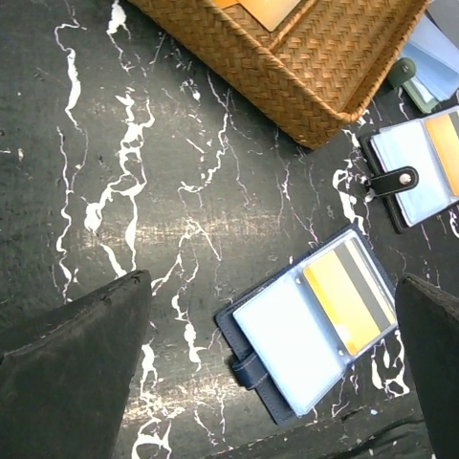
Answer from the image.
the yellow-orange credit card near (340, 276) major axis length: 86mm
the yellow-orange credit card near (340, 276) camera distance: 356mm
